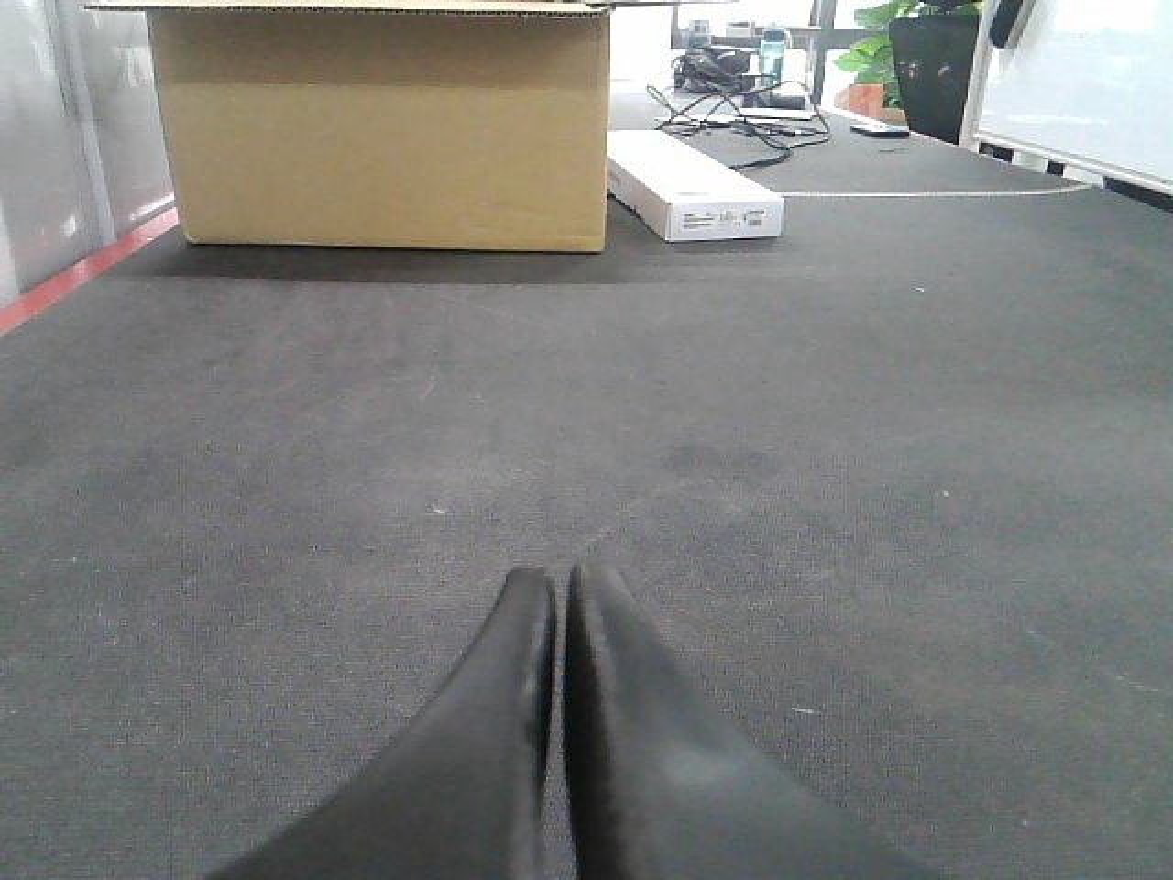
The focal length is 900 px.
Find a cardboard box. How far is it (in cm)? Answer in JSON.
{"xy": [363, 123], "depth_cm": 91.8}
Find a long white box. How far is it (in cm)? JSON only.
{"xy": [693, 200], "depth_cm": 102.4}
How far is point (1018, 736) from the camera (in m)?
0.337
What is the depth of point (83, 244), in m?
1.017
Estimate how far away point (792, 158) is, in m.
1.592
